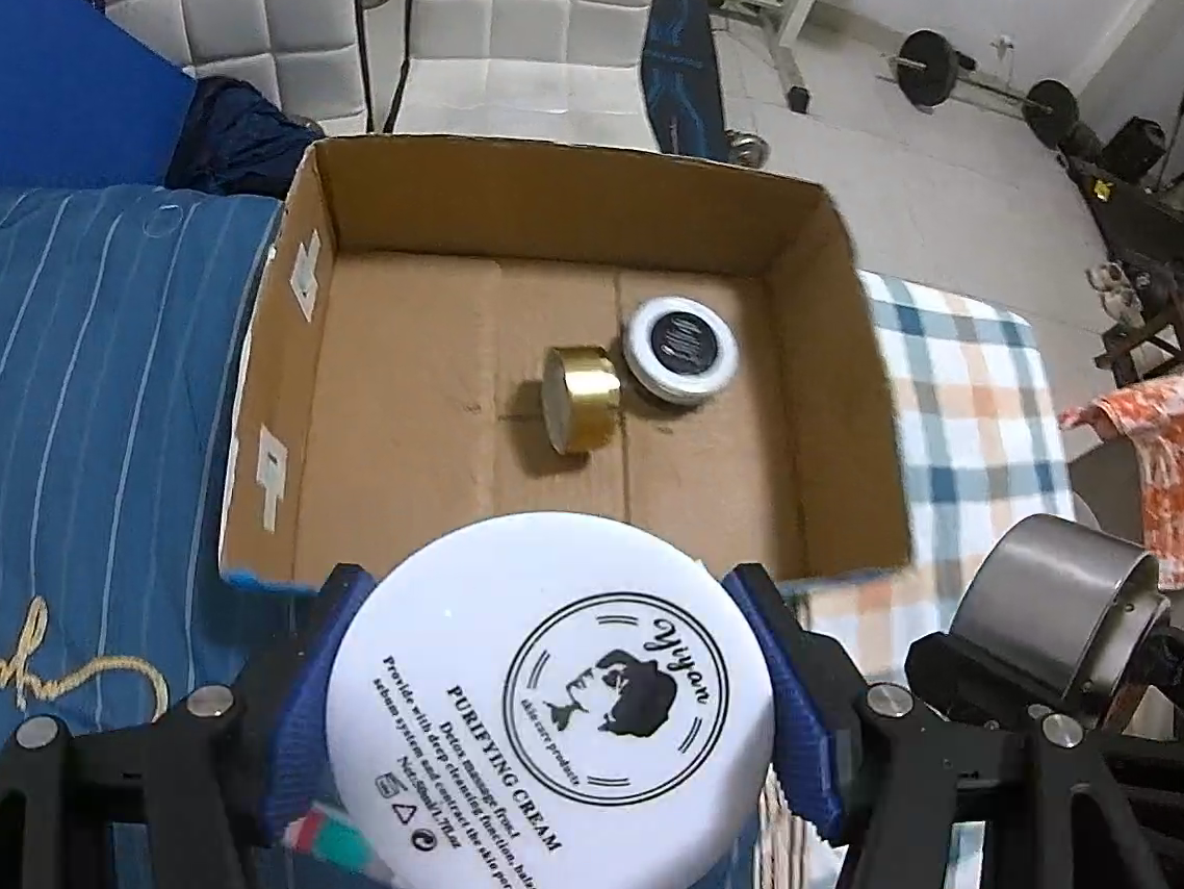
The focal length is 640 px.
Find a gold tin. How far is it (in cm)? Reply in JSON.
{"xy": [580, 411], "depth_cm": 34.1}
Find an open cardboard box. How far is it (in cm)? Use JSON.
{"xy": [884, 448], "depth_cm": 31.0}
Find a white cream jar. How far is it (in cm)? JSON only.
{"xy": [551, 718], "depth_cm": 8.2}
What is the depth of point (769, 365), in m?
0.427
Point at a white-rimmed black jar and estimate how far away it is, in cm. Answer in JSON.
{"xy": [681, 351], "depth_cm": 39.0}
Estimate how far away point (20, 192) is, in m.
0.387
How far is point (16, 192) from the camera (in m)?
0.384
